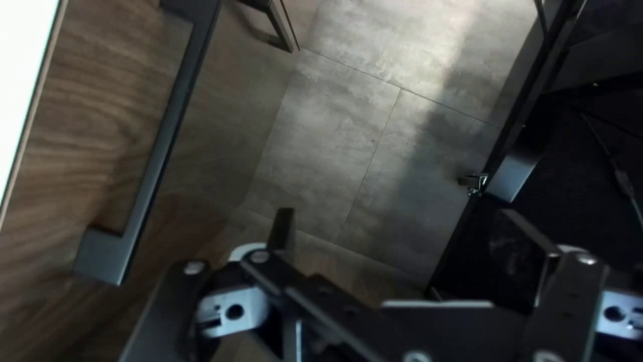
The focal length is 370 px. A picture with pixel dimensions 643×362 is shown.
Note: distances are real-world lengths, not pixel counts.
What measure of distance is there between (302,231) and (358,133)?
313mm

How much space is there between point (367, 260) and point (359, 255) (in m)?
0.026

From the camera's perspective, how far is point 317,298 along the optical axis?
0.089m

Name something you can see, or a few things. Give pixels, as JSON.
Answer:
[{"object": "drawer", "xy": [100, 125]}]

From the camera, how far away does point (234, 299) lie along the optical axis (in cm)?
11.3

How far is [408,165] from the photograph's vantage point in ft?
3.273

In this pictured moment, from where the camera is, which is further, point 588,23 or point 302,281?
point 588,23

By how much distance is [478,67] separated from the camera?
96.1cm

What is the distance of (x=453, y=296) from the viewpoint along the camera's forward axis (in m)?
0.935

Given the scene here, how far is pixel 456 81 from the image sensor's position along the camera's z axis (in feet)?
3.169

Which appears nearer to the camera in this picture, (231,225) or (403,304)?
(403,304)

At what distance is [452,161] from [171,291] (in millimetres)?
977

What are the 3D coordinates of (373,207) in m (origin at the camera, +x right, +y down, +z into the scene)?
(0.137, 0.070, 1.017)

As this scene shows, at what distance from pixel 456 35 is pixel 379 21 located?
203 mm

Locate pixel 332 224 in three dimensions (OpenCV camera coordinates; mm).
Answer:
(24, 119, 1029)

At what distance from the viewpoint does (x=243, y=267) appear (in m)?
0.112

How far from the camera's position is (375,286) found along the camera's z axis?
949 mm

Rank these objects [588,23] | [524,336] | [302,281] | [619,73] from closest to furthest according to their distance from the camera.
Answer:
[524,336]
[302,281]
[619,73]
[588,23]
